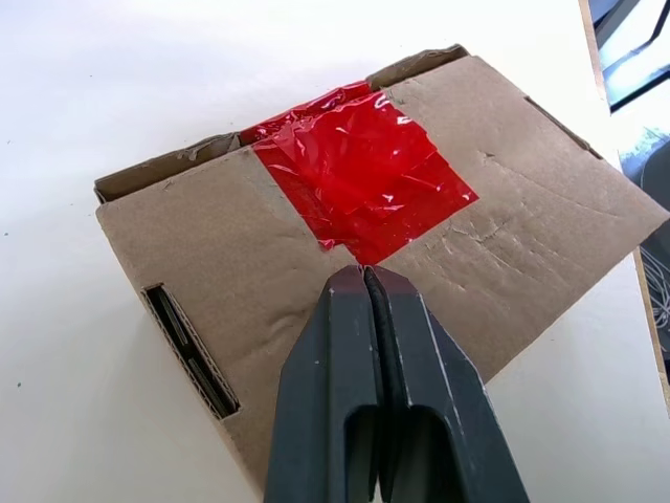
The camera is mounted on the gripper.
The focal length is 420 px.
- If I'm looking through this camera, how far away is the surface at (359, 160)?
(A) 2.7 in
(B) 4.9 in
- (B) 4.9 in
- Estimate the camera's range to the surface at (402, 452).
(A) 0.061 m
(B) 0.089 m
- (A) 0.061 m
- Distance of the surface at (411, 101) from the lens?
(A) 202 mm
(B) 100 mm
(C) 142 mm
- (C) 142 mm
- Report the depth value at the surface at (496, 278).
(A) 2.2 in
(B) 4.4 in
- (B) 4.4 in
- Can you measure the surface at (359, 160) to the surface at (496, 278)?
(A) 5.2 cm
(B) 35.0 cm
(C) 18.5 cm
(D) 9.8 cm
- (A) 5.2 cm
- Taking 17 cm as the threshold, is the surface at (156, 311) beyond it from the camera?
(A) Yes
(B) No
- (B) No
